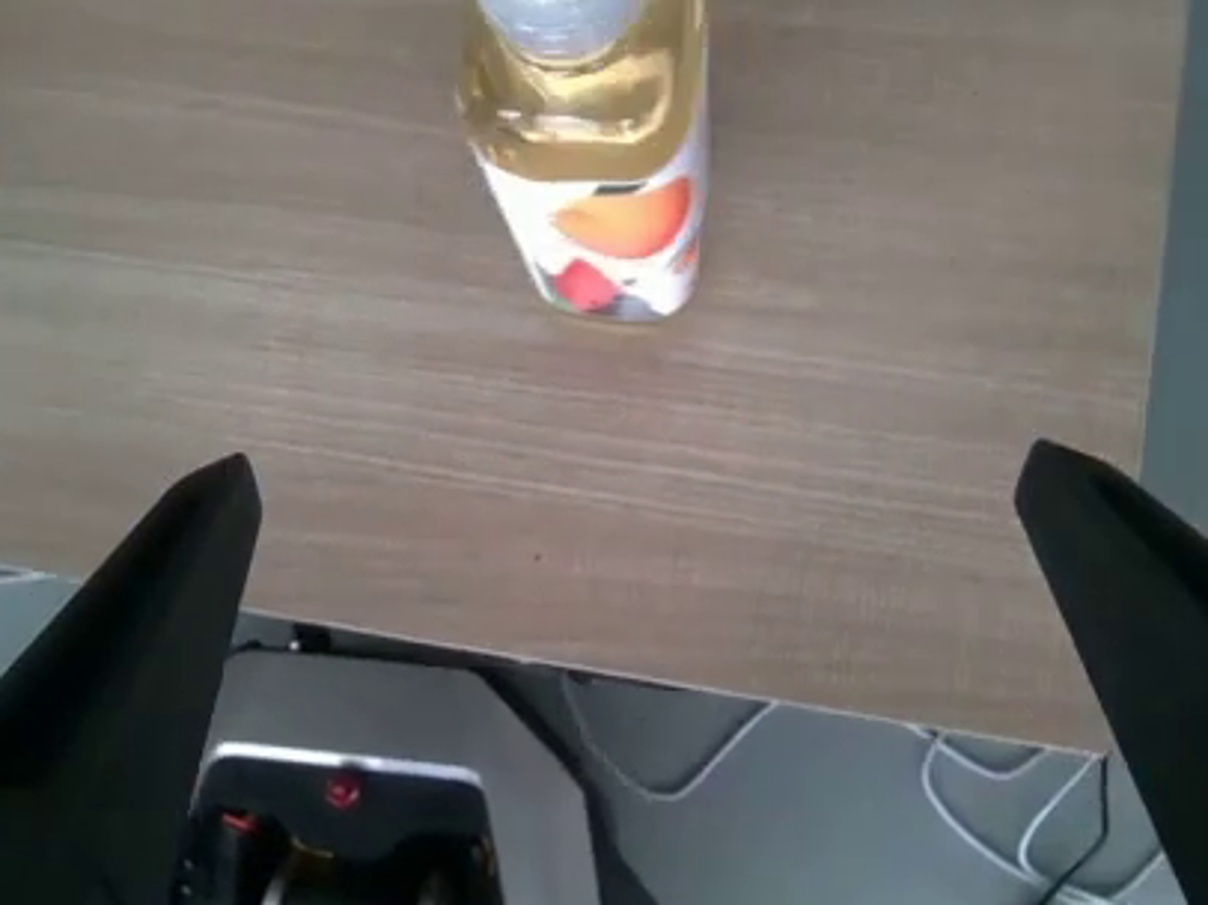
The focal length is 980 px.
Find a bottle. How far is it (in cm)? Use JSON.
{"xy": [587, 69], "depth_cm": 22.1}
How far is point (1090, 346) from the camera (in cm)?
35.5
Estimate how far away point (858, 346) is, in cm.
36.5
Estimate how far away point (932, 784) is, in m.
1.047
